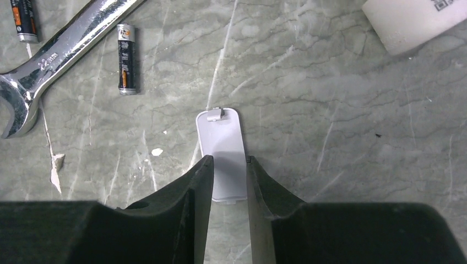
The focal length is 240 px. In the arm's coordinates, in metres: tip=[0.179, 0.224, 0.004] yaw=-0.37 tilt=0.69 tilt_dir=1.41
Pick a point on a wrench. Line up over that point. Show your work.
Wrench: at (26, 81)
Going straight down, the gripper lands at: (230, 158)
Gap right in the image ~ -0.138 m
Gap up in the image ~ 0.049 m
Image right, in the arm's axes = (cos(yaw), sin(yaw)) = (cos(-0.37), sin(-0.37)) = (0.932, -0.362)
Image up, in the arm's axes = (-sin(yaw), cos(yaw)) = (0.362, 0.932)
Move = gap right * image right + gap up * image up = -0.138 * (0.932, -0.362) + 0.049 * (0.362, 0.932) = (-0.111, 0.096) m
Target = tip + move = (0.179, 0.224) + (-0.111, 0.096) = (0.068, 0.320) m
Distance to move = sqrt((-0.111)**2 + 0.096**2) = 0.147 m
Already lined up (within 0.02 m)? 0.147 >= 0.02, so no
